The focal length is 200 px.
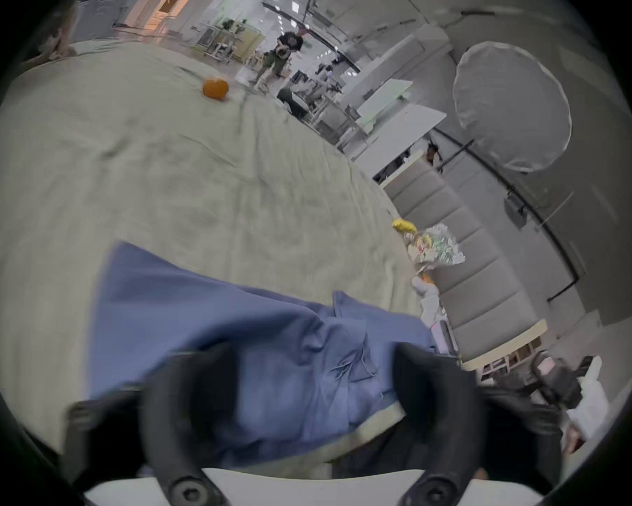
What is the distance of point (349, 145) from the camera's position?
3.878m

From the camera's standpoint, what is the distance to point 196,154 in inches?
9.03

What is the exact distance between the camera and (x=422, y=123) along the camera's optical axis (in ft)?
7.529

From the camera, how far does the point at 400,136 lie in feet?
8.571

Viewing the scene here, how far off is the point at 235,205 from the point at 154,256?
0.413 ft

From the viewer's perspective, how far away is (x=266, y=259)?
0.227 m

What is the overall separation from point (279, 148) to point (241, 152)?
156mm

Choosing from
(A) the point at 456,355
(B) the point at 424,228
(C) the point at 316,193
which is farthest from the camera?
(B) the point at 424,228

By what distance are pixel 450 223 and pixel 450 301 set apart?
36.8cm

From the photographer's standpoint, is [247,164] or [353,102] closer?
[247,164]

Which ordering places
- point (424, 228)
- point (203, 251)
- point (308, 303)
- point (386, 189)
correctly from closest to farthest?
point (203, 251)
point (308, 303)
point (424, 228)
point (386, 189)

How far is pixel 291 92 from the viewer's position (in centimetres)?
295.5

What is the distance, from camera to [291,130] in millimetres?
632

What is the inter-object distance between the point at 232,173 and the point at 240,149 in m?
0.090

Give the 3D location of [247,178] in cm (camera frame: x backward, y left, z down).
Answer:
(-28.5, 10.6, -11.5)

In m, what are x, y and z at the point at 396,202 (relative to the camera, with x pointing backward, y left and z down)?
(-1.118, -0.484, -0.300)

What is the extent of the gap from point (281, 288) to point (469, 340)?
82.0 centimetres

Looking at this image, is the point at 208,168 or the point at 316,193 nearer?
the point at 208,168

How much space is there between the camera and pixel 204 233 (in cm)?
18.3

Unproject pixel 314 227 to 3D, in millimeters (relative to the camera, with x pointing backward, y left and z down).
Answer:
(-343, 3, -44)

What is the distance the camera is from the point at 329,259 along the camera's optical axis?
32.3 centimetres

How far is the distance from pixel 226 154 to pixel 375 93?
4.932m

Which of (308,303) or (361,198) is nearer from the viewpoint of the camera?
(308,303)
